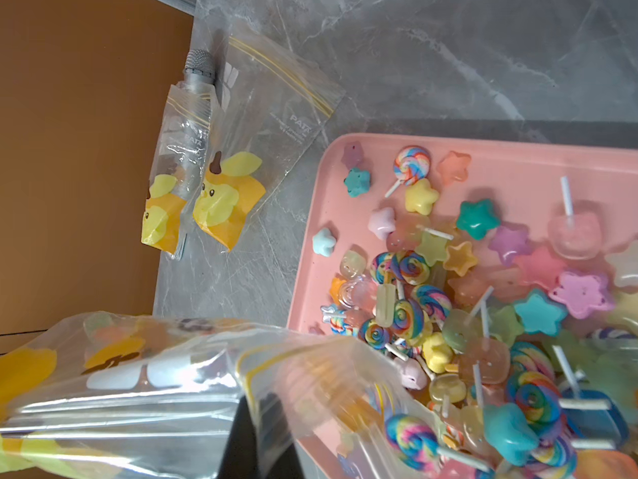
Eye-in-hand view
> Camera-to-spot at pixel (598, 219) range?
(A) 100.4 centimeters
(B) 58.4 centimeters
(C) 19.8 centimeters
(D) 34.0 centimeters
C
> Is the distance from the camera to the spot at pixel (589, 466) smaller than the distance from the camera to the spot at pixel (459, 412)?
(A) Yes
(B) No
A
> Is the spot at pixel (444, 303) at a shallower depth than the spot at pixel (378, 183)?
(A) Yes
(B) No
A
> What's the distance from my viewpoint to the spot at pixel (544, 191)?
(A) 21.3 centimeters
(B) 45.9 centimeters
A
> How long would a straight line from the spot at pixel (598, 219) to the spot at pixel (464, 287) be?
(A) 7.2 centimeters
(B) 3.7 centimeters
A
